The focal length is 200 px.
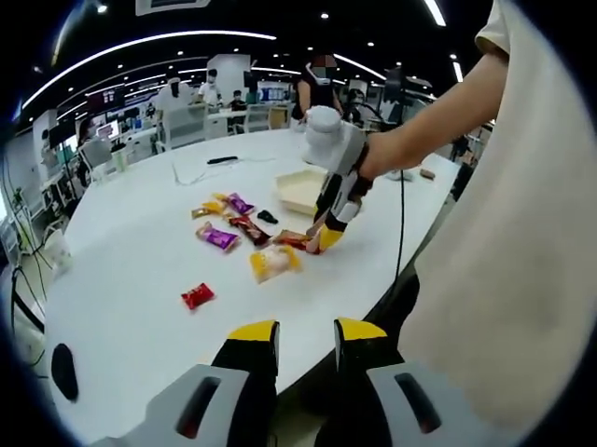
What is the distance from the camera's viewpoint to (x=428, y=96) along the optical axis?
407.3 cm

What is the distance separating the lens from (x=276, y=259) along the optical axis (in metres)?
0.291

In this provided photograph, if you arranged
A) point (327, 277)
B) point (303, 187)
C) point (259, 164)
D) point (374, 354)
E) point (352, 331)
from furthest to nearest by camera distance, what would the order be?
point (259, 164) > point (303, 187) > point (327, 277) > point (352, 331) > point (374, 354)

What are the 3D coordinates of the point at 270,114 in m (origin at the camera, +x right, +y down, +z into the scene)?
(-0.543, -1.962, 2.966)

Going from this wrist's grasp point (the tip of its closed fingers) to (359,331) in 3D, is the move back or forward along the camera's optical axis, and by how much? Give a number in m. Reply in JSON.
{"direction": "back", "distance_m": 0.037}

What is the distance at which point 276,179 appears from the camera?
487mm

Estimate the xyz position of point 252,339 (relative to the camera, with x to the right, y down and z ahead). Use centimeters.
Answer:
(-2.4, 5.4, 8.2)

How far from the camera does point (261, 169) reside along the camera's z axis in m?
0.631

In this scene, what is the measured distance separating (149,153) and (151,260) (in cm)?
254.5

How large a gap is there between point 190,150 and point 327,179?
879 millimetres

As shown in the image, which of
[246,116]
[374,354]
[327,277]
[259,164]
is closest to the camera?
[374,354]

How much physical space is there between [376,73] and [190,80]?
5.339m

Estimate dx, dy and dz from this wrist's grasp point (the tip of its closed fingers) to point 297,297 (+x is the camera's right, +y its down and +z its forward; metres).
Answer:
(-0.005, 0.045, 0.138)

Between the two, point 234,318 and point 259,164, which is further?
point 259,164

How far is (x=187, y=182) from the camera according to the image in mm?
533

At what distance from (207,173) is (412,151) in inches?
23.53

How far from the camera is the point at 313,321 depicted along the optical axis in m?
0.233

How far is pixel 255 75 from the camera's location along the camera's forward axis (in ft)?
10.126

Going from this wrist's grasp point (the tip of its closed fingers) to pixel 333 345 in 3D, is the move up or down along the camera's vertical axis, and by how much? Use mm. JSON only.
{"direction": "down", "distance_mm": 92}

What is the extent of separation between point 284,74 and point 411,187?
20.104 ft

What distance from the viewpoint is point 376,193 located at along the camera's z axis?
1.813ft

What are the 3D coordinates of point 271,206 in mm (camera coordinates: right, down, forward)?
(-70, -50, 446)

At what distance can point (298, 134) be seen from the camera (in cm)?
118.1

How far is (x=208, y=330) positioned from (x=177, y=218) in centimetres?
28.4

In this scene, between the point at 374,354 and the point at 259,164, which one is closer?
the point at 374,354

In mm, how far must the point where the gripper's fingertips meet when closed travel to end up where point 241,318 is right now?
143

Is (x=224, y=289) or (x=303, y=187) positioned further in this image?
(x=303, y=187)
